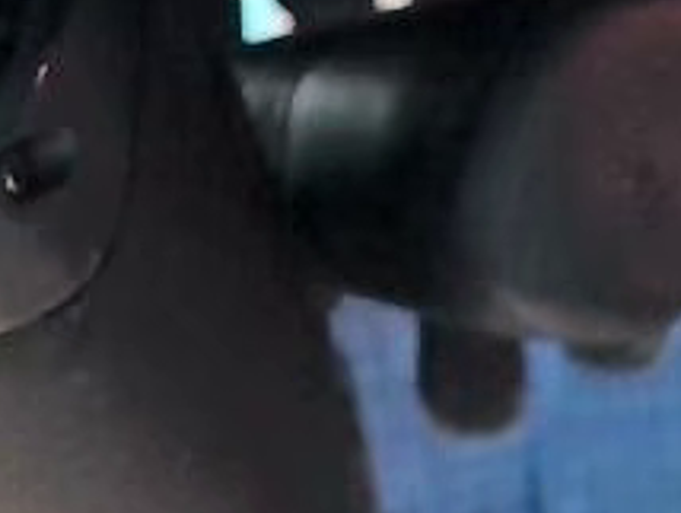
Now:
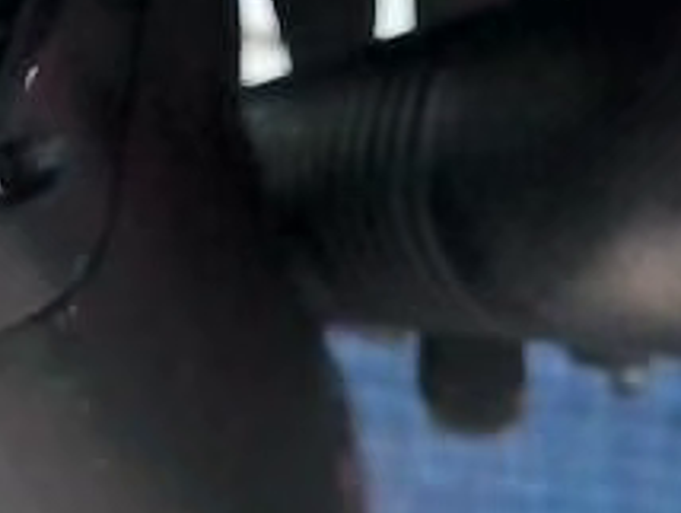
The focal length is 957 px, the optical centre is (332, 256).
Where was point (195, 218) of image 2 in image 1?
on the gripper
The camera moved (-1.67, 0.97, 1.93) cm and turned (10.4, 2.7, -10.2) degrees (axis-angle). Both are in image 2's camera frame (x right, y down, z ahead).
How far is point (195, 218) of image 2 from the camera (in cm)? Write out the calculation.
In image 1: it moves with the camera, so can't triangulate
Estimated depth ≈ 6.5 cm
